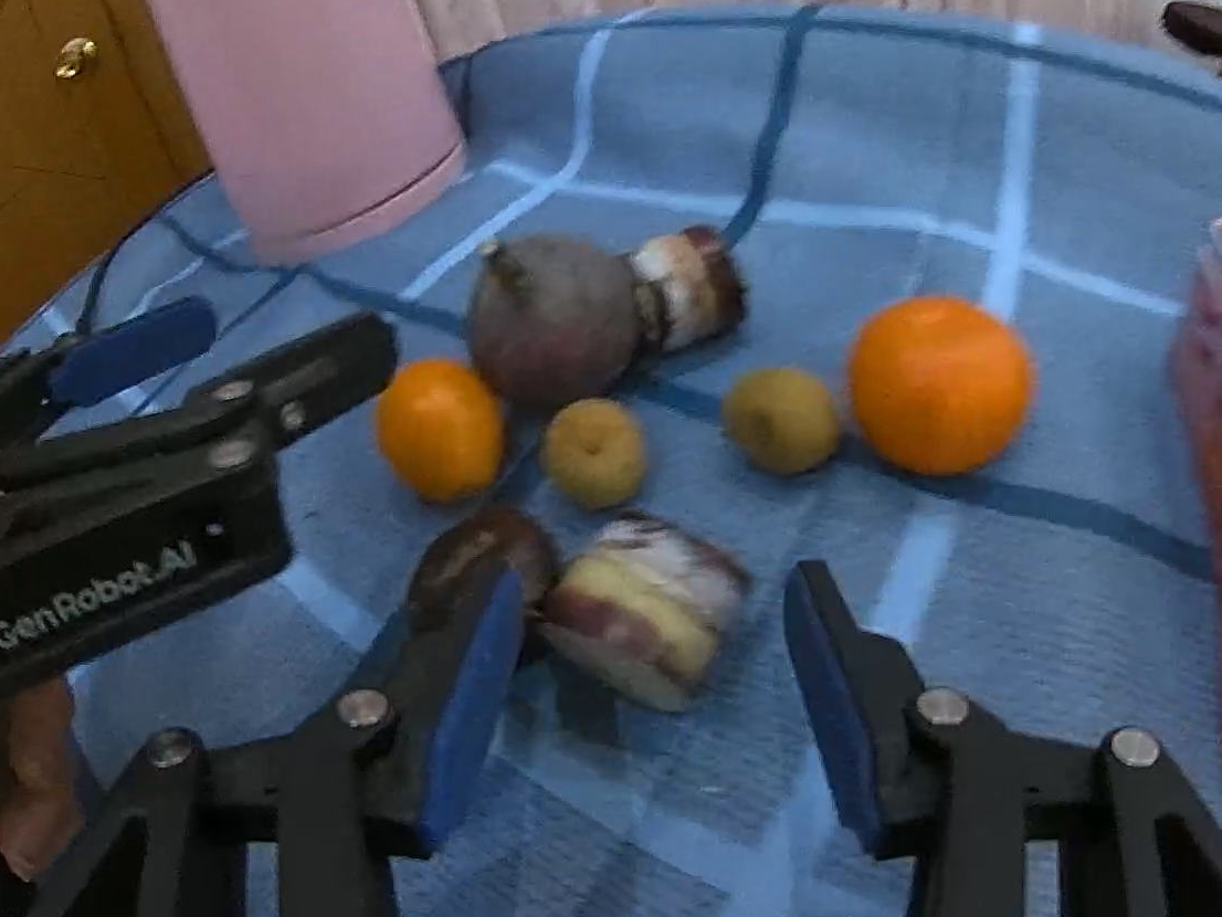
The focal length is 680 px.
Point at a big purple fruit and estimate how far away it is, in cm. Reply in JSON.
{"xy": [556, 314], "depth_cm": 17.1}
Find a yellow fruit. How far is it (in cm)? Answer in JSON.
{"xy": [592, 449], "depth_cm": 16.1}
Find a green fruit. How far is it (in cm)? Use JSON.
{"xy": [778, 419], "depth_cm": 15.6}
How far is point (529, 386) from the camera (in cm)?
17.9
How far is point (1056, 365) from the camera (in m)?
0.174
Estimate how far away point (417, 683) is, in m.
0.080
